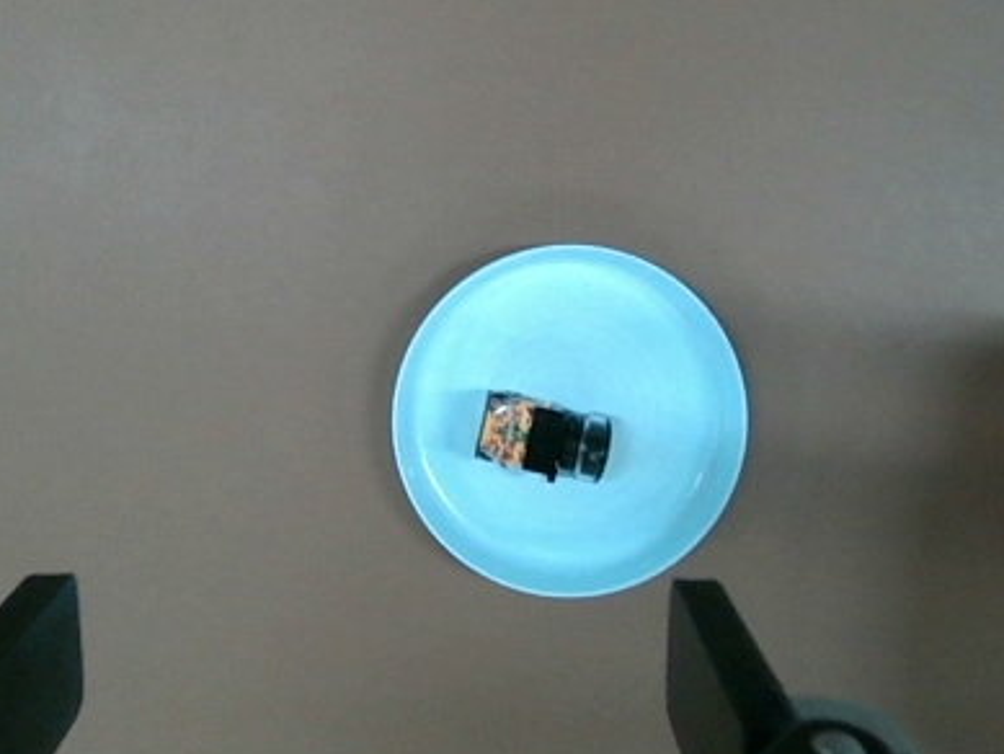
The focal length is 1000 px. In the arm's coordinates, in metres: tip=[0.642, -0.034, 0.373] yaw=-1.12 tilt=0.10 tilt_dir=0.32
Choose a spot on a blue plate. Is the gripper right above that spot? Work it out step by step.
Blue plate: at (587, 329)
Going straight down, the gripper lands at: (410, 383)
Error right in the image: about 0.095 m
Error up in the image: about 0.027 m
Image right, in the arm's axes = (cos(yaw), sin(yaw)) = (cos(-1.12), sin(-1.12)) = (0.436, -0.900)
Image up, in the arm's axes = (-sin(yaw), cos(yaw)) = (0.900, 0.436)
Move = error right * image right + error up * image up = 0.095 * (0.436, -0.900) + 0.027 * (0.900, 0.436) = (0.066, -0.074) m
New position = tip + move = (0.642, -0.034) + (0.066, -0.074) = (0.708, -0.108) m
Length of the move = sqrt(0.066^2 + (-0.074)^2) = 0.099 m
Lined up (within 0.02 m)? 0.099 >= 0.02, so no
